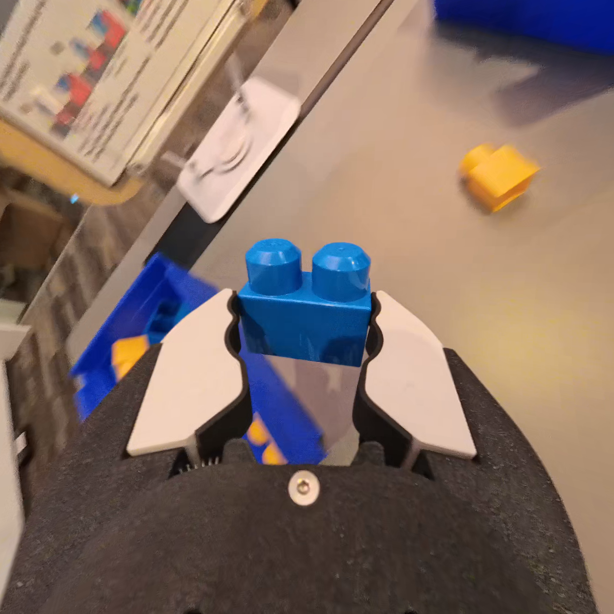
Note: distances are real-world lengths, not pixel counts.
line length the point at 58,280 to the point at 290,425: 3.095 m
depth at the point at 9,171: 3.096 m
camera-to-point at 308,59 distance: 0.399 m
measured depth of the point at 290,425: 0.242 m
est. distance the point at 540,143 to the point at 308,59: 0.352 m
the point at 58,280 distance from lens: 2.343 m
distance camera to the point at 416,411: 0.068 m
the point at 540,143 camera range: 0.246 m
